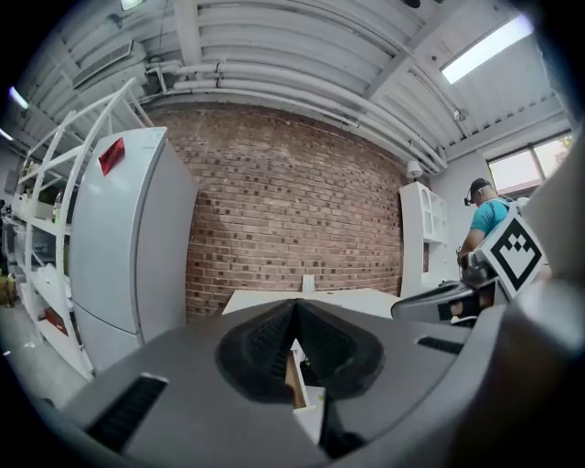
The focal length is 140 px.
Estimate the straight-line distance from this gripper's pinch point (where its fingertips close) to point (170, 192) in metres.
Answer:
0.803

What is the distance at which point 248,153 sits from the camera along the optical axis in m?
1.058

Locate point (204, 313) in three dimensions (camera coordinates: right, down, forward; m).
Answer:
(-0.670, 0.599, 0.850)

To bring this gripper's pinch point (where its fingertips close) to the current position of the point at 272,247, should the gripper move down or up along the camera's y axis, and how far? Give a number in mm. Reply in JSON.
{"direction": "down", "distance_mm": 52}

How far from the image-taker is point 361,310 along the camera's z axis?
2.376 feet

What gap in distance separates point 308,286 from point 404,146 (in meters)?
2.278

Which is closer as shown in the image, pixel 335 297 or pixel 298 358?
pixel 298 358

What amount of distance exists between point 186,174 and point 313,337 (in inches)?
37.84

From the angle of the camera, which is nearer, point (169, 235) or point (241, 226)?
point (169, 235)

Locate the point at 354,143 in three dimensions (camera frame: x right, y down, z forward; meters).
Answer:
(0.731, -1.093, 1.413)

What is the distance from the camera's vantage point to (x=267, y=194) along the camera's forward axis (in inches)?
42.26

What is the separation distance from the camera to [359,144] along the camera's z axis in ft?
4.718

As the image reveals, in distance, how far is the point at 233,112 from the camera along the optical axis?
3.442 feet

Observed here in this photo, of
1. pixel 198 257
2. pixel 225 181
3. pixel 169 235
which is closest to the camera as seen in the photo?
pixel 169 235

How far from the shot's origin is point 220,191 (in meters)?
0.975

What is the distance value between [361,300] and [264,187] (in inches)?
44.97

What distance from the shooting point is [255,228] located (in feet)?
3.362

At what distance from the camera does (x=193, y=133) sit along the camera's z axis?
933 millimetres

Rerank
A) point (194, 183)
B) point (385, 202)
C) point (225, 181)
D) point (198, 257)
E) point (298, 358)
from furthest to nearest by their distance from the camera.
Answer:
point (385, 202) > point (225, 181) > point (198, 257) > point (194, 183) > point (298, 358)

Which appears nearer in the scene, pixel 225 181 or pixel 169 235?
pixel 169 235

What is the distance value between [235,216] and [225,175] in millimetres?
347

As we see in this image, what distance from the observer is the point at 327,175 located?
124.7 centimetres

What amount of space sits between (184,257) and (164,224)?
12.88 inches

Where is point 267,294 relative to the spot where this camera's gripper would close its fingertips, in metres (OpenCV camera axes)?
(-0.193, 0.383, 0.816)

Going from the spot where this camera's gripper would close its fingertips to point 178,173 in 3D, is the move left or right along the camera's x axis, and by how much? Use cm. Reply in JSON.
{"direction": "left", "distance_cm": 62.1}

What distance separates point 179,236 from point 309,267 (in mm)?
953

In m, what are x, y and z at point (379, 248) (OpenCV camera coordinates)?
(0.929, 0.157, 1.344)
